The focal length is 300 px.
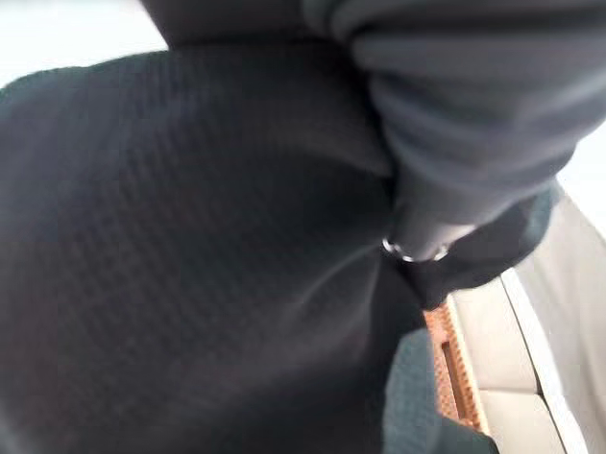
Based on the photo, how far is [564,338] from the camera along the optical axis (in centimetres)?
36.8

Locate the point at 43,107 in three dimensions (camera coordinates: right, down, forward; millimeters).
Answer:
(-56, -26, 67)

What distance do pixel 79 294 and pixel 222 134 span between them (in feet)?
0.133

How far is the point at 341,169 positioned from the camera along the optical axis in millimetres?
70

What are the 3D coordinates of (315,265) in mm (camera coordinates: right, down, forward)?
(3, 8, 63)

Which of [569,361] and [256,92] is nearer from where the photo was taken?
[256,92]

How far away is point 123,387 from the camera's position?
0.061 metres

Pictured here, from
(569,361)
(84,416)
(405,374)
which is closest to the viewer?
(84,416)

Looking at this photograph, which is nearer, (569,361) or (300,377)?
(300,377)

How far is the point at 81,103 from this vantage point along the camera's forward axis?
67 millimetres

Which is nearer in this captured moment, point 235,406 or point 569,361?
point 235,406

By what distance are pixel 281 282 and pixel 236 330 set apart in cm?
1.3

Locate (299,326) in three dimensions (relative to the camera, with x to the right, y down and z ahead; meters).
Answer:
(-0.001, 0.022, 0.065)

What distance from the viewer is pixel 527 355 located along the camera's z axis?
38.9cm

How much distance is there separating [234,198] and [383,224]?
1.42 inches

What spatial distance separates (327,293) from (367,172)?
3.1 cm

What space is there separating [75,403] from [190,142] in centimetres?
5.9

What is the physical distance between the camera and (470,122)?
0.063m

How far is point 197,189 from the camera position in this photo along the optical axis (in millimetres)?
59

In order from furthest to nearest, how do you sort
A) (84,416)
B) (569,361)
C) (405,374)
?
(569,361) > (405,374) > (84,416)

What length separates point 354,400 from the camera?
0.075 m

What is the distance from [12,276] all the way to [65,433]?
0.035 meters

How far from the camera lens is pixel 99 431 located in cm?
6.3
